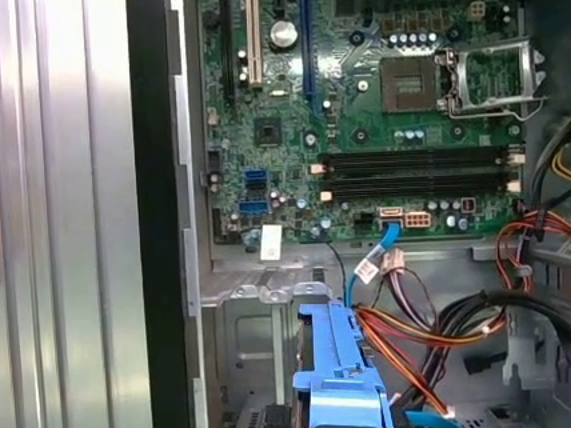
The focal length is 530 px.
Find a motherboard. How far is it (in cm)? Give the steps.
Position in the image: (368, 91)
Edges: (204, 87), (527, 79)
Span in pixels = √((527 - 204)² + (87 - 79)²) = 323 px
Actual span ≈ 24.5 cm
Distance = focal length × actual span / span in pixels = 530 × 24.5 / 323 = 40.2 cm
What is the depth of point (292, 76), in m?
0.41
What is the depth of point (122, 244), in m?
0.43
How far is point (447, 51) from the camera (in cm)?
40.1
